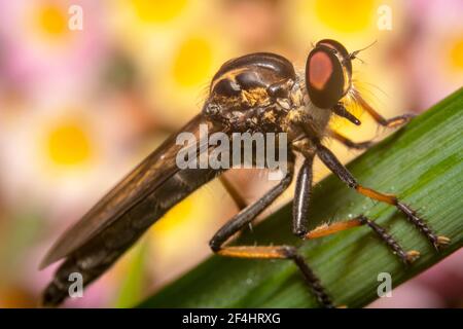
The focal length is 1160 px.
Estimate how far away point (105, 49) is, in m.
0.08
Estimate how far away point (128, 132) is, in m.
0.08
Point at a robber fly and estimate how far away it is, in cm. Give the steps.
Location: (228, 113)
Opposite edges: (43, 261), (411, 116)
Span in the image = sqrt((411 - 43)^2 + (261 - 116)^2) = 396 px
Actual span: about 2.0 cm
Distance from the camera = focal length * actual span / span in the image = 1160 * 2.0 / 396 = 5.9 cm
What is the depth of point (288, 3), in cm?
8.0
